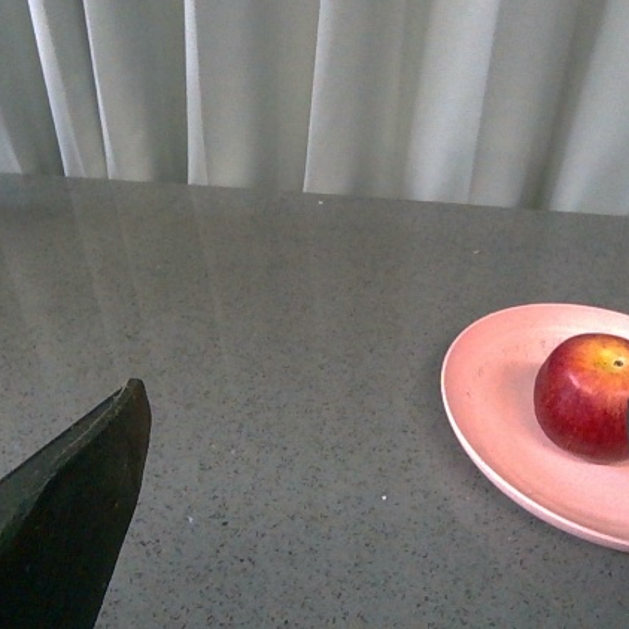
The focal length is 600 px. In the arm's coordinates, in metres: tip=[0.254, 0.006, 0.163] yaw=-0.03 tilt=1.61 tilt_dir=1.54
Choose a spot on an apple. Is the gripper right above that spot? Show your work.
Apple: pixel (596, 391)
Going straight down, the gripper lands: below the picture
Gap right in the picture ≈ 0.157 m
Gap up in the picture ≈ 0.204 m
Picture right, in the arm's axes = (cos(yaw), sin(yaw)) = (cos(-0.03), sin(-0.03)) = (1.000, -0.030)
Picture up, in the arm's axes = (-sin(yaw), cos(yaw)) = (0.030, 1.000)
Move = gap right * picture right + gap up * picture up = 0.157 * (1.000, -0.030) + 0.204 * (0.030, 1.000) = (0.163, 0.199) m
Target = tip + move = (0.254, 0.006) + (0.163, 0.199) = (0.417, 0.205) m
Distance to move = sqrt(0.163^2 + 0.199^2) = 0.257 m
Lined up (within 0.02 m)? 0.257 >= 0.02, so no
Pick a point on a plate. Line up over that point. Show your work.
Plate: pixel (494, 407)
Going straight down, the gripper lands: below the picture
Gap right in the picture ≈ 0.116 m
Gap up in the picture ≈ 0.256 m
Picture right, in the arm's axes = (cos(yaw), sin(yaw)) = (cos(-0.03), sin(-0.03)) = (1.000, -0.030)
Picture up, in the arm's axes = (-sin(yaw), cos(yaw)) = (0.030, 1.000)
Move = gap right * picture right + gap up * picture up = 0.116 * (1.000, -0.030) + 0.256 * (0.030, 1.000) = (0.124, 0.253) m
Target = tip + move = (0.254, 0.006) + (0.124, 0.253) = (0.378, 0.259) m
Distance to move = sqrt(0.124^2 + 0.253^2) = 0.282 m
Lined up before moving (within 0.02 m)? 0.282 >= 0.02, so no
